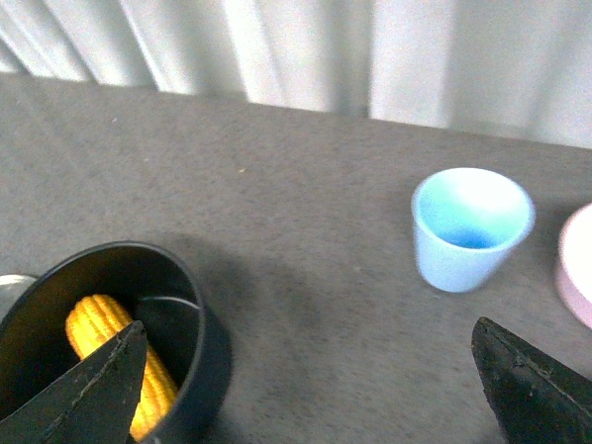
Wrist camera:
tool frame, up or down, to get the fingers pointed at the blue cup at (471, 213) Go down.
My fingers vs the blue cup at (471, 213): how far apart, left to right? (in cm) Around 14.8 cm to the right.
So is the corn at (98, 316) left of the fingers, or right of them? Confirmed: left.
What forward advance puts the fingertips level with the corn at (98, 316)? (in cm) Close to 17.8 cm.
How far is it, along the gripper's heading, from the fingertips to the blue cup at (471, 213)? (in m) The blue cup at (471, 213): 0.208 m.
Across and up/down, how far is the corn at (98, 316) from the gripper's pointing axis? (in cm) The gripper should go 15.7 cm to the left and 15.0 cm down.
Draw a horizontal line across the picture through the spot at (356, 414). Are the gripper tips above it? Yes.
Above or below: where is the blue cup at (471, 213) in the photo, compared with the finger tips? The blue cup at (471, 213) appears above the finger tips in the photo.
